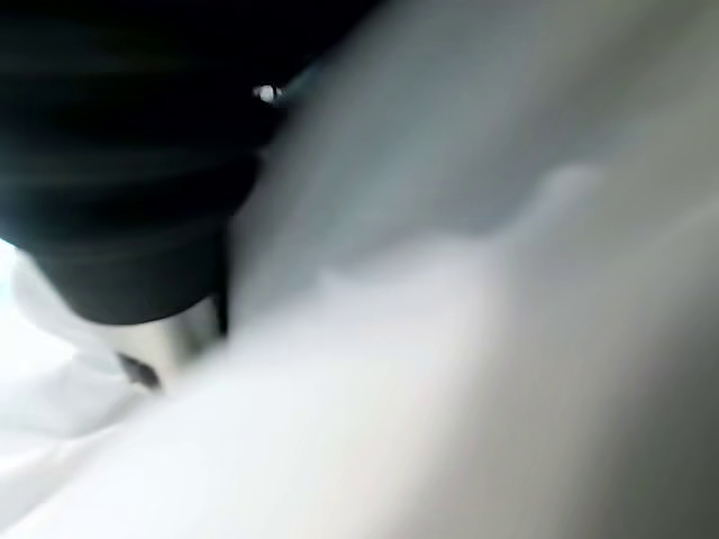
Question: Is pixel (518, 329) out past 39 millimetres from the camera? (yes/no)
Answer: yes

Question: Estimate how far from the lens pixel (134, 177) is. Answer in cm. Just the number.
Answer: 7

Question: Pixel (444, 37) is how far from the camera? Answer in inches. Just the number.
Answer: 3

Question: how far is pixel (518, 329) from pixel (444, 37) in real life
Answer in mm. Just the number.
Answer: 74

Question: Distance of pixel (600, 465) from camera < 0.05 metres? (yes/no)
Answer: no

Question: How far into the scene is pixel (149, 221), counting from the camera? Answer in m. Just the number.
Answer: 0.07

